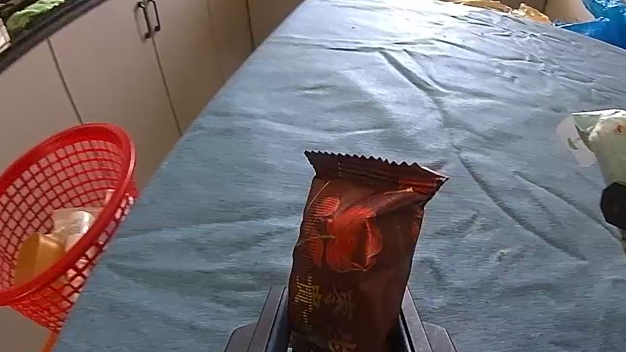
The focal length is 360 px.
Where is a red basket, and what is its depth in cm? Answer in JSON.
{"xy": [48, 216], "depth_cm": 31.1}
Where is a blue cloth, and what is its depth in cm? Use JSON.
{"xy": [460, 140], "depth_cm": 28.1}
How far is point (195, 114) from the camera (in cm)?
135.9
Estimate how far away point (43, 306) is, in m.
0.195
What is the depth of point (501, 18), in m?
0.531
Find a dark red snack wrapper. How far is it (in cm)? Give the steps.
Pixel: (356, 264)
Edge pixels: (291, 270), (403, 293)
Size in pixels = sqrt((403 - 291)^2 + (293 - 270)^2) = 114 px
Real size: about 3.2 cm
Distance from the camera = focal length * real size / size in pixels = 360 * 3.2 / 114 = 10.1 cm
